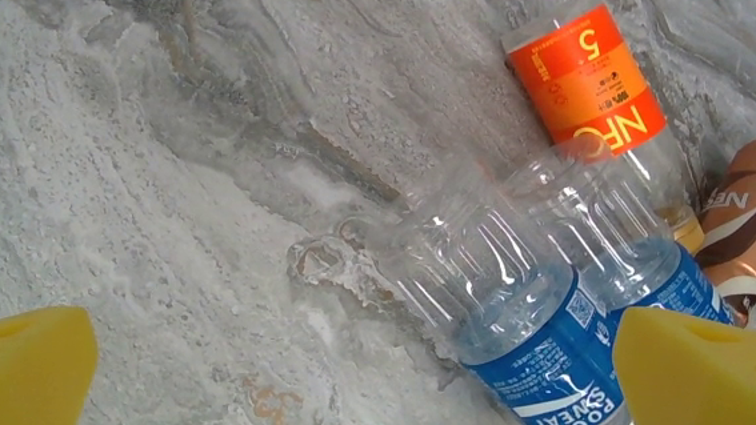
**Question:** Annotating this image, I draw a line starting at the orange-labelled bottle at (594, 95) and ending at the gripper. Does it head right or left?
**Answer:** left

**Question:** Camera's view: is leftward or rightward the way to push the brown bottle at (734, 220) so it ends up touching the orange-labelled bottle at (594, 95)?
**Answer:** leftward

